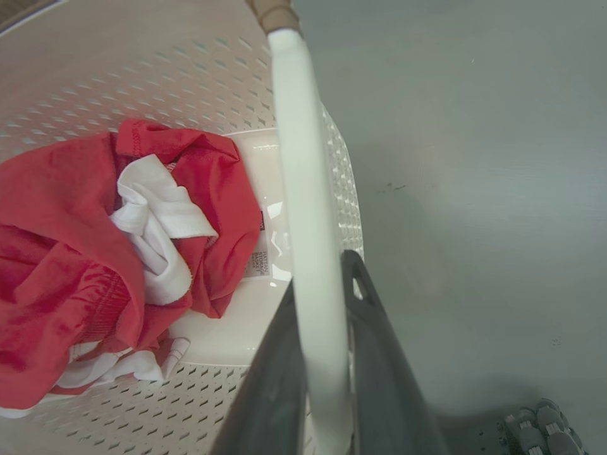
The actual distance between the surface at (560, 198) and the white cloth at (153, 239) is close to 0.366 m.
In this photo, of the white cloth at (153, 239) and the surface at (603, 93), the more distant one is the surface at (603, 93).
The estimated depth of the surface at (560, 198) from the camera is 0.289 m.
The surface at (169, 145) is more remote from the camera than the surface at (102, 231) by 0.036 m.
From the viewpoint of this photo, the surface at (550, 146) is 0.289 m away.
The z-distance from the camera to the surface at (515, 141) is 0.301 m.
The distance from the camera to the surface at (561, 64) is 0.285 m.
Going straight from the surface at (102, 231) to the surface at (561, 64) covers 0.418 m.
